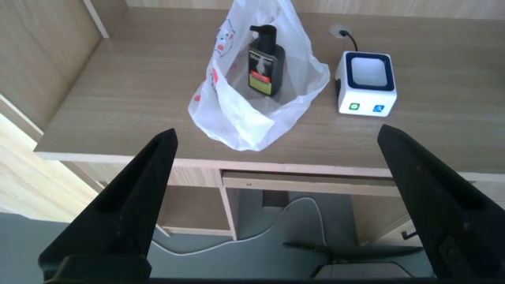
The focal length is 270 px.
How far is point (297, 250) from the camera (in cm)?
101.3
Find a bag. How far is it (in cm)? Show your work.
Location: (245, 118)
Edges: (213, 51), (313, 99)
Size in pixels = √((313 - 213)² + (99 - 51)²) = 111 px
Physical size ≈ 17.3 cm
Distance from the camera = focal length · physical size / size in pixels = 270 · 17.3 / 111 = 42.1 cm
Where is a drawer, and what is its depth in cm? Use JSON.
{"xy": [190, 177], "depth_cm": 53.0}
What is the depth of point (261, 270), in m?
0.97
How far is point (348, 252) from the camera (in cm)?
100.5
